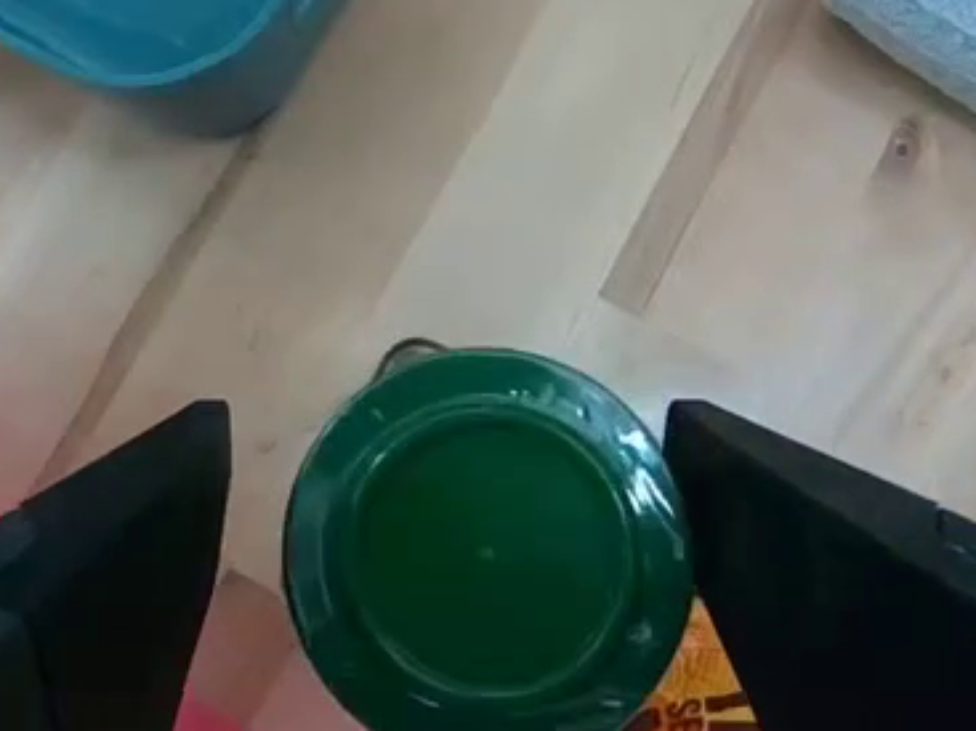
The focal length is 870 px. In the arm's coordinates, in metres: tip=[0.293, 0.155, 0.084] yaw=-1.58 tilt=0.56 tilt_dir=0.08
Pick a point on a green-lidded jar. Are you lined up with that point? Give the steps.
Green-lidded jar: at (490, 551)
Going straight down, the gripper lands at: (451, 434)
Offset right in the image ≈ 0.004 m
Offset up in the image ≈ -0.012 m
Image right, in the arm's axes = (cos(yaw), sin(yaw)) = (cos(-1.58), sin(-1.58)) = (-0.009, -1.000)
Image up, in the arm's axes = (-sin(yaw), cos(yaw)) = (1.000, -0.009)
Move = offset right * image right + offset up * image up = 0.004 * (-0.009, -1.000) + (-0.012) * (1.000, -0.009) = (-0.012, -0.004) m
New position = tip + move = (0.293, 0.155) + (-0.012, -0.004) = (0.281, 0.151) m
Length of the move = sqrt((-0.012)^2 + (-0.004)^2) = 0.013 m
Lined up (within 0.02 m)? 0.013 < 0.02, so yes
